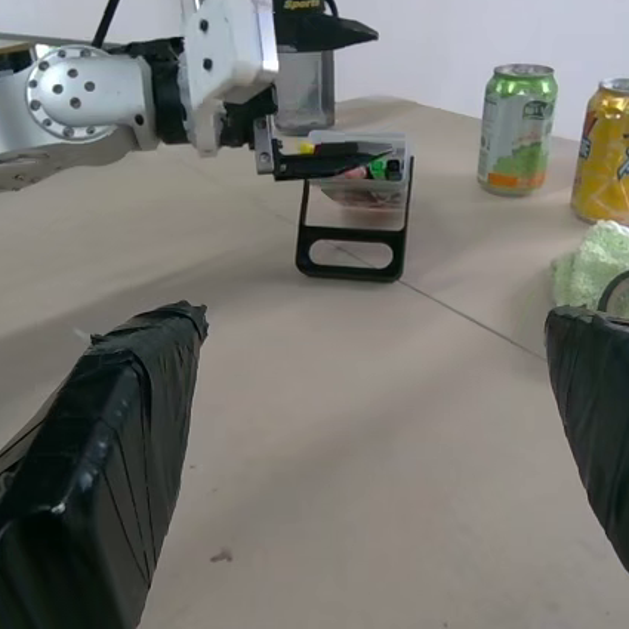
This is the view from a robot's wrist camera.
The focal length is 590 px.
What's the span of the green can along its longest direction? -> approximately 4.4in
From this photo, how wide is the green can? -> approximately 2.2in
